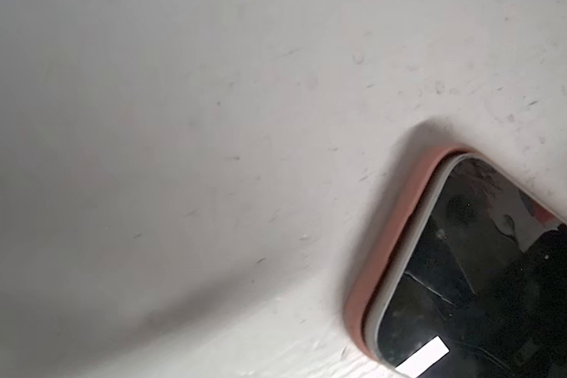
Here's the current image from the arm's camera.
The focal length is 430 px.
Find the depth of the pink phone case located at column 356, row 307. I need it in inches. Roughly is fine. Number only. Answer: 6
